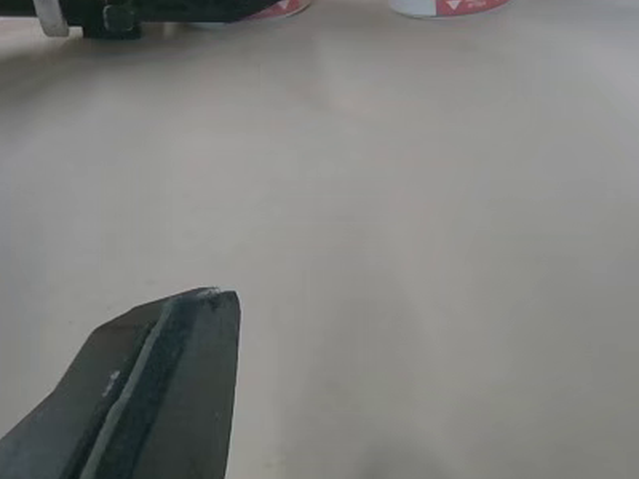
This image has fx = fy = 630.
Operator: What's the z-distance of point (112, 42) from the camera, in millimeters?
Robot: The camera is 334 mm from point (112, 42).
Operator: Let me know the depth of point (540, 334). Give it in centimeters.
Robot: Somewhere near 13.6 cm.
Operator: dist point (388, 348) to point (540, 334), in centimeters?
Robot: Roughly 3.4 cm.
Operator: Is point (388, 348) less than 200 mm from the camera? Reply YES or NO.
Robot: YES
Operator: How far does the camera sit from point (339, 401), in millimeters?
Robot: The camera is 131 mm from point (339, 401).
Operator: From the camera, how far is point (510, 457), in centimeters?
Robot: That's 11.3 cm.
